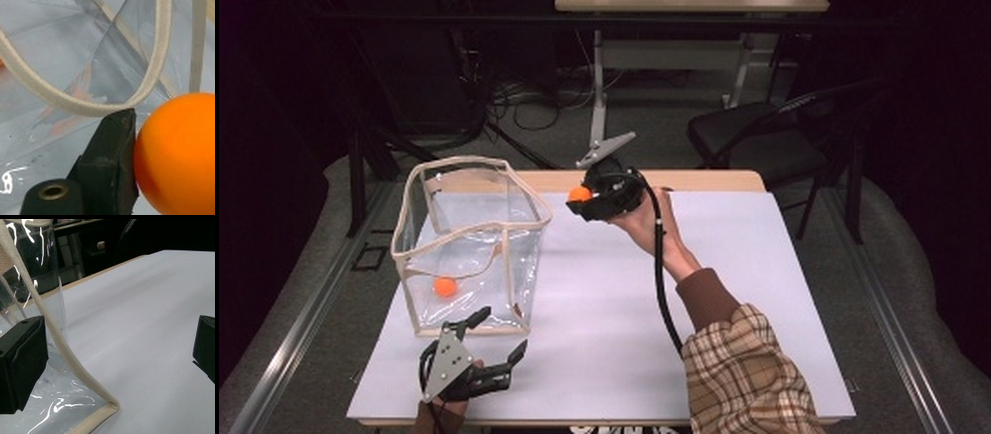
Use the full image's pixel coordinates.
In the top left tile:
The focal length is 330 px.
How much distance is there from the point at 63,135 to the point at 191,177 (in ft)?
0.861

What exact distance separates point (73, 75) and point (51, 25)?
86 millimetres

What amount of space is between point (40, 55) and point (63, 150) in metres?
0.126

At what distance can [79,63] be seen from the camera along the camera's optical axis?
39.3cm

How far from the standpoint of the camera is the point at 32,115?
0.355 metres

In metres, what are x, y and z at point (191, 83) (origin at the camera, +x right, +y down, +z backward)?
(0.078, -0.023, -0.300)

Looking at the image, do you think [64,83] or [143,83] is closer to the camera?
[143,83]

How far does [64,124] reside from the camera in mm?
332

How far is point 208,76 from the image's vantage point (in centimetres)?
37.4

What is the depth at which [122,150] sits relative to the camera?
0.259 feet

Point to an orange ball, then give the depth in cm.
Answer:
[200, 159], 7.8 cm

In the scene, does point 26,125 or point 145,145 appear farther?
point 26,125

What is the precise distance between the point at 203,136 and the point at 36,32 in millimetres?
370

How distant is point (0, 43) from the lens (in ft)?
0.517

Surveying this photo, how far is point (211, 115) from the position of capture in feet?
0.274

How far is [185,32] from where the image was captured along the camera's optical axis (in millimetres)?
410

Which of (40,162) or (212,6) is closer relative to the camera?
(40,162)

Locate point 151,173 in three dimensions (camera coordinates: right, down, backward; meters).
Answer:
(0.011, 0.017, -0.084)
